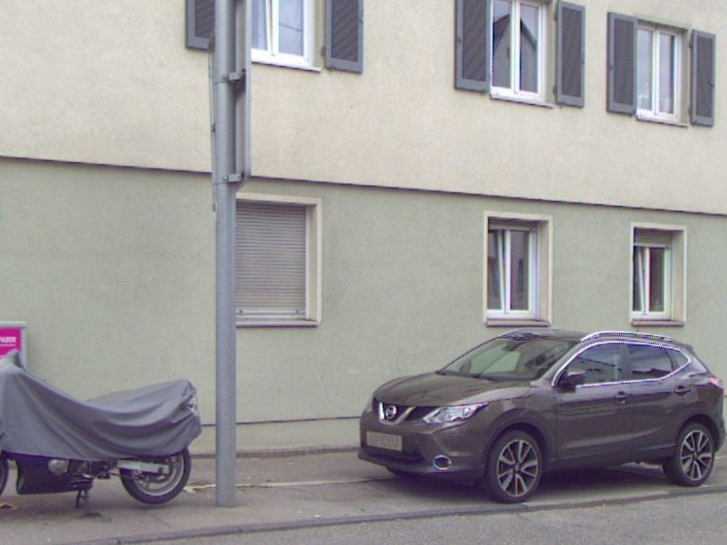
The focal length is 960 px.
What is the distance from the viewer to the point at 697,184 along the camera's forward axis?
15.8 metres

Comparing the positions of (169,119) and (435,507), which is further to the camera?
(169,119)

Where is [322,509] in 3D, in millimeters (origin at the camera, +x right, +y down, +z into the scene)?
(-361, 1960, 8135)

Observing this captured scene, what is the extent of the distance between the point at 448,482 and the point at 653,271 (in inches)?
291

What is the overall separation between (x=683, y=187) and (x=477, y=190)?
13.6 ft

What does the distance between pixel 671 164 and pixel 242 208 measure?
24.2 ft

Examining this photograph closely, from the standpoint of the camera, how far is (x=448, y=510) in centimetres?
855

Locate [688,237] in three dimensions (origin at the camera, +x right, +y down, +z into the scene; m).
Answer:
(5.07, -0.50, 15.74)

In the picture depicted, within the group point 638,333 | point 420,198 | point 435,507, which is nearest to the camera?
point 435,507

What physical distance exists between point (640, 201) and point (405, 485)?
727 centimetres

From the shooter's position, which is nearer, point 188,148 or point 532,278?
point 188,148

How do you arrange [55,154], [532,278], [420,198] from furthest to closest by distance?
[532,278], [420,198], [55,154]

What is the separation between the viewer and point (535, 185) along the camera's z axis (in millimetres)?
13791

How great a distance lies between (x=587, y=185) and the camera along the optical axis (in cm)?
1442

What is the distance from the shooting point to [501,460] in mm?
9205

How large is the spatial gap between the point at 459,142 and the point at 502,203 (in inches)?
42.8

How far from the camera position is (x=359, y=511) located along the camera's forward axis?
8.26m

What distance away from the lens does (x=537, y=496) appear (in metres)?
9.33

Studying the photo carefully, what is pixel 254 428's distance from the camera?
36.9ft

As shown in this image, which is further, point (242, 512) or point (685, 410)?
point (685, 410)

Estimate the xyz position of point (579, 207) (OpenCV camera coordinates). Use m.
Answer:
(3.10, -0.89, 14.41)

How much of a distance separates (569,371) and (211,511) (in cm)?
388

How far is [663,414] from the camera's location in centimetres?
1036
